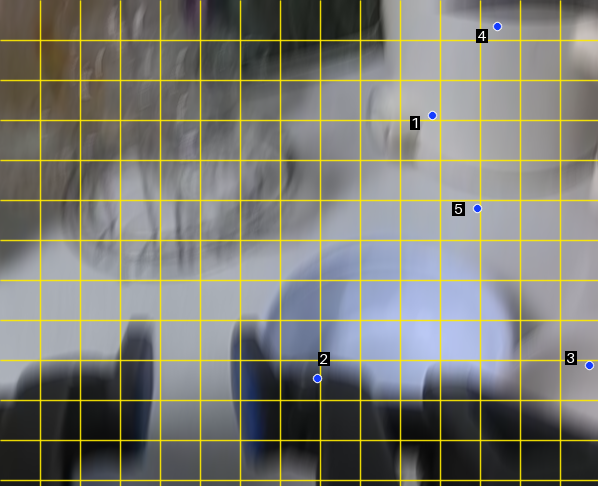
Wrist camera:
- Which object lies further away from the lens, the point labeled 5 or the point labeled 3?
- the point labeled 5
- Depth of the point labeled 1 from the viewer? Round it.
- 40 cm
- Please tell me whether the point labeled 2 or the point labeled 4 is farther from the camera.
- the point labeled 4
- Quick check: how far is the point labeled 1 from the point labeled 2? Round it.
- 33 cm
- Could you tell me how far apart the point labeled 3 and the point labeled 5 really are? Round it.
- 15 cm
